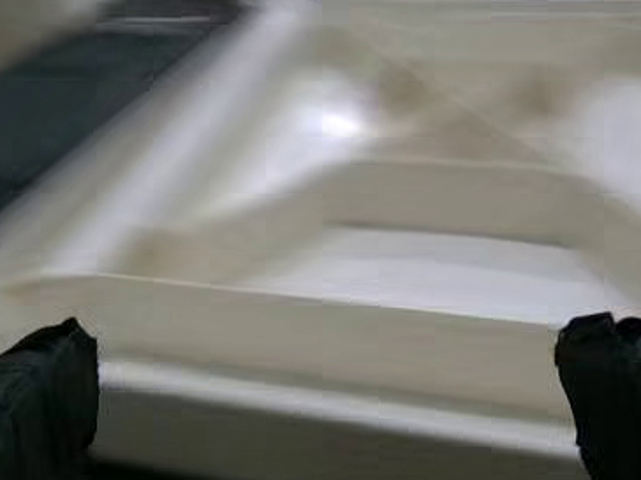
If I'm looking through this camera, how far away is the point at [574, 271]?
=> The point at [574, 271] lies at roughly 269 mm from the camera.
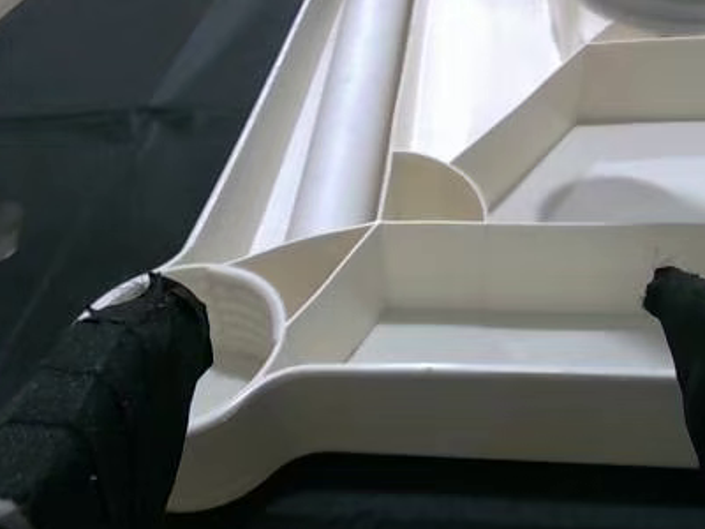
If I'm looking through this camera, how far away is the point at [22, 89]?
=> The point at [22, 89] lies at roughly 366 mm from the camera.
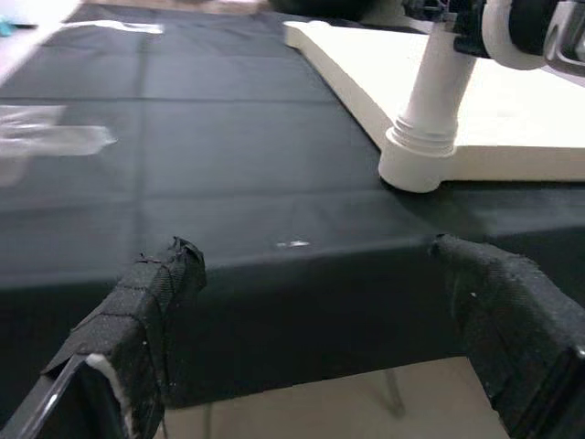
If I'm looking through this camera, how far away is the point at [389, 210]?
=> The point at [389, 210] lies at roughly 281 mm from the camera.
